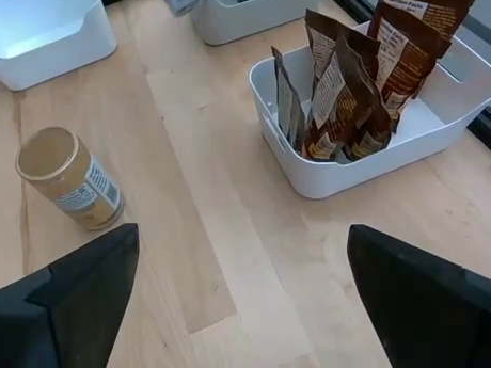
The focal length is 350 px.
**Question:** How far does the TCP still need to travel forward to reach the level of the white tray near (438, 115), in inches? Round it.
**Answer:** 11 inches

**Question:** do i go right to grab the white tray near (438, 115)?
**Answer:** yes

